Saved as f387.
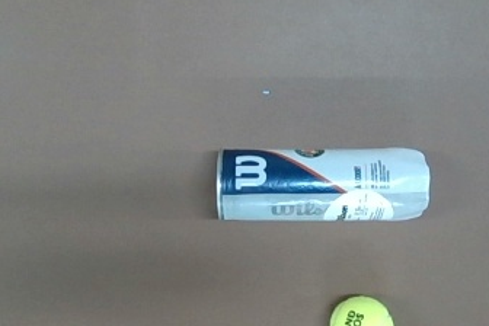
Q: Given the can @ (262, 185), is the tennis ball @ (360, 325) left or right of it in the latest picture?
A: Right.
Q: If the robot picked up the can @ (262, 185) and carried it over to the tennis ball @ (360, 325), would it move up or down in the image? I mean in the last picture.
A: Down.
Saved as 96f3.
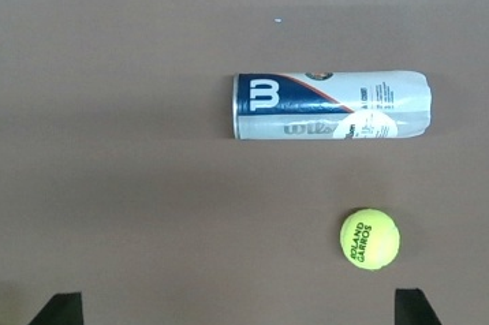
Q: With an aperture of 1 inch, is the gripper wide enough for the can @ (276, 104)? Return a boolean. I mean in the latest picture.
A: False
